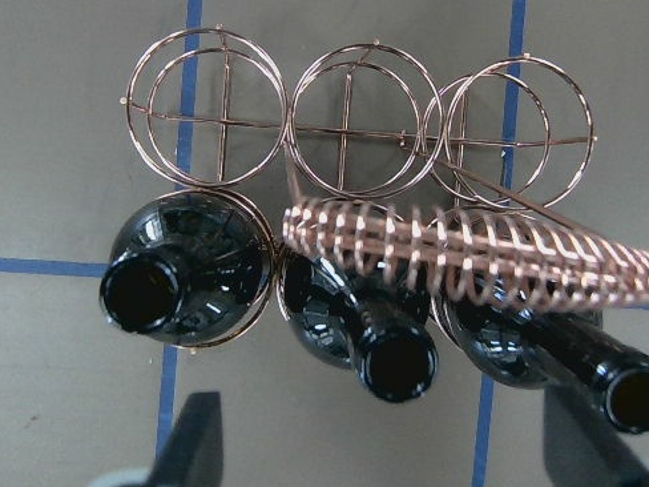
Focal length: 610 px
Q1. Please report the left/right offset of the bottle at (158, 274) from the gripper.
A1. left 67 mm

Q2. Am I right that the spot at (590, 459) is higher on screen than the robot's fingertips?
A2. no

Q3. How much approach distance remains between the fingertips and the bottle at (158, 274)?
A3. 35 mm

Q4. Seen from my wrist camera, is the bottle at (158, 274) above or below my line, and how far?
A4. up 27 mm

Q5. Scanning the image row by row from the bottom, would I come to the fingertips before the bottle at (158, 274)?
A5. yes

